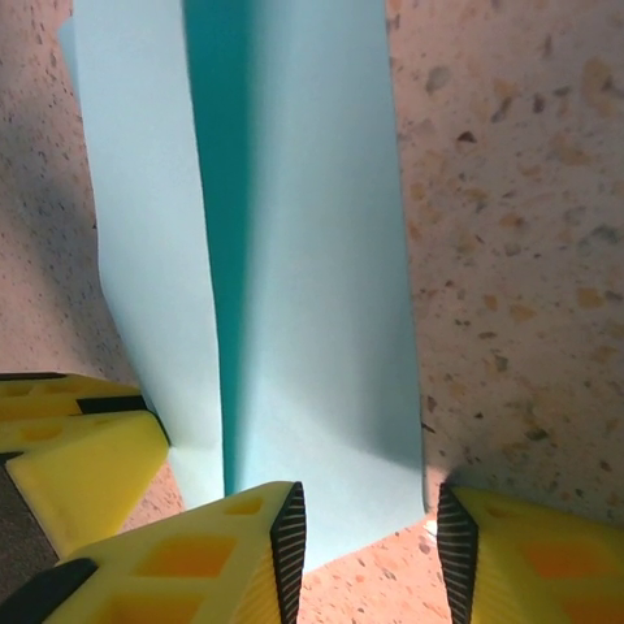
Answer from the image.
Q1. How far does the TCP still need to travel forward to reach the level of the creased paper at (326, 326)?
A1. ~1.7 cm

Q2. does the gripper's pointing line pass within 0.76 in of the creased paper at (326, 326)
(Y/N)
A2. N

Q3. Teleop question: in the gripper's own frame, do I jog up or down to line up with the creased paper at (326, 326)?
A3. up

